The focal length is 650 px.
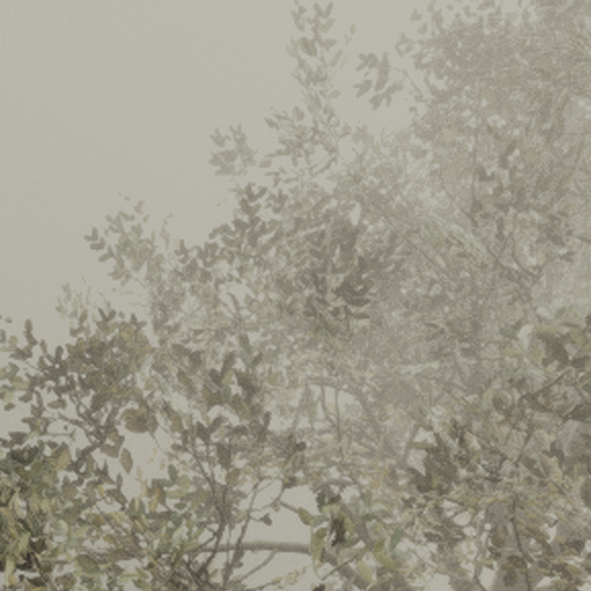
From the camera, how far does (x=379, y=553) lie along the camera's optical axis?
505 centimetres

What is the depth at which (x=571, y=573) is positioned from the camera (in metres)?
5.58

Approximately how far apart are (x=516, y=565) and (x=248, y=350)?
328 centimetres

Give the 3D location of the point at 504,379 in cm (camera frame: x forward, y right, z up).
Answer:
(686, 204, -91)

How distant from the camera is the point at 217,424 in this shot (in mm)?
7151

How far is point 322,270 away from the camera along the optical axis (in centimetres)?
772

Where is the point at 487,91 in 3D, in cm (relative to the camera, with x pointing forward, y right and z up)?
(887, 227, 240)

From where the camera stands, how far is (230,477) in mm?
7032

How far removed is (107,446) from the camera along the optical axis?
6943 mm

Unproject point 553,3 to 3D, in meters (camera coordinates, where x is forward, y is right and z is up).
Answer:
(8.33, 2.79, 3.17)

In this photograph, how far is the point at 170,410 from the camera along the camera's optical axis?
23.7 ft

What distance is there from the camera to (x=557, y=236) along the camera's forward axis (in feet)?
24.4

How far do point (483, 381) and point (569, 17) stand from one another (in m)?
4.49

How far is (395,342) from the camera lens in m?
10.7
